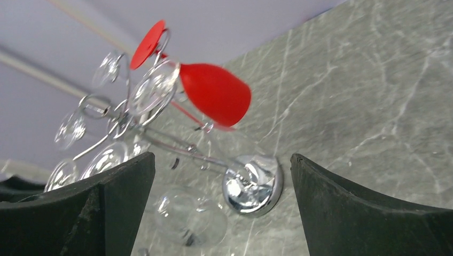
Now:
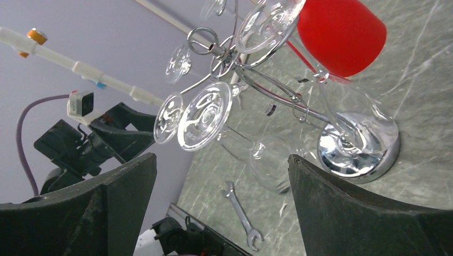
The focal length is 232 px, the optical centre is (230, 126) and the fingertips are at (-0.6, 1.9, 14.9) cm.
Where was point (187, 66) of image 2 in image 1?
[80, 131]
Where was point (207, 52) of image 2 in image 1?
[101, 116]
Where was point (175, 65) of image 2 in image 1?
[66, 131]
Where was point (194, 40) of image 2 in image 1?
[88, 104]
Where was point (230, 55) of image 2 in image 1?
[126, 117]
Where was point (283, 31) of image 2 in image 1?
[167, 96]
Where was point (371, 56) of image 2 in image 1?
[244, 108]
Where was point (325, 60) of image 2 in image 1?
[211, 114]
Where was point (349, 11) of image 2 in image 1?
[221, 77]
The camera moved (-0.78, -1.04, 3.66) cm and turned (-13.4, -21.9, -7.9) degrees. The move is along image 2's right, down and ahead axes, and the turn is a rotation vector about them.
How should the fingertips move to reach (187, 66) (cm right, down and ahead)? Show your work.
Same point in image 1: (80, 131)
Lens distortion: small
Without the rotation = (80, 131) rotated by (13.4, 21.9, 7.9) degrees = (187, 66)
Parallax in x = 187 - 187 = 0 px, too small to triangulate
Estimated depth ≈ 34.1 cm
Right of the camera = (x - centre x) * depth / focal length = (187 - 230) * 34.1 / 232 = -6.3 cm
Down from the camera = (y - centre y) * depth / focal length = (66 - 126) * 34.1 / 232 = -8.8 cm
Offset = (right, down, depth) - fingertips = (-6.3, -8.8, 34.1) - (-0.6, 1.9, 14.9) = (-5.7, -10.7, 19.2) cm
If I closed now, would that point be between the fingertips? no
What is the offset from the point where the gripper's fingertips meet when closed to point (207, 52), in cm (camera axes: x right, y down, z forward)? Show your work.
Same point in image 1: (101, 116)
Lens distortion: small
Without the rotation = (101, 116) rotated by (13.4, 21.9, 7.9) degrees = (204, 54)
Parallax in x = 204 - 207 = -3 px, too small to triangulate
Estimated depth ≈ 26.3 cm
Right of the camera = (x - centre x) * depth / focal length = (207 - 230) * 26.3 / 232 = -2.6 cm
Down from the camera = (y - centre y) * depth / focal length = (52 - 126) * 26.3 / 232 = -8.4 cm
Offset = (right, down, depth) - fingertips = (-2.6, -8.4, 26.3) - (-0.6, 1.9, 14.9) = (-2.0, -10.3, 11.4) cm
If I closed now, would that point be between the fingertips? no
